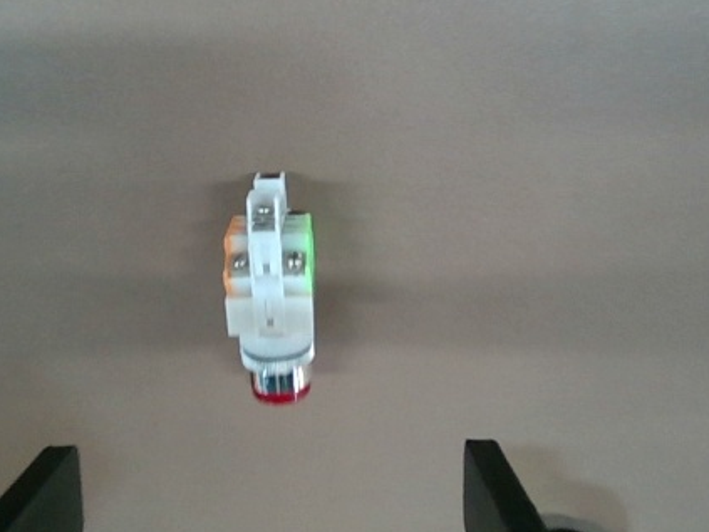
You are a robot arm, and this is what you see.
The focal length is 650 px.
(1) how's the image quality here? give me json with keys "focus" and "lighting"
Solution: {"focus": "slightly soft", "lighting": "dim with soft shadows"}
(2) How far away does the red button located at <274, 286> sit from the point where this was shot? No need to be exact. Tell me briefly.
Solution: 22 cm from the camera.
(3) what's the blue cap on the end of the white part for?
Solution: the cap is red, not blue
(4) With depth held fixed, what translation aligns the gripper with the red button located at <274, 286>? No need to be exact. Answer in a sentence.
Solution: 0 cm left and 3 cm up should do it.
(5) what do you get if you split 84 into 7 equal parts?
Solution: each part is 12, since 84 divided by 7 is 12.
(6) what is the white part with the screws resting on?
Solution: a plain greyish-beige surface
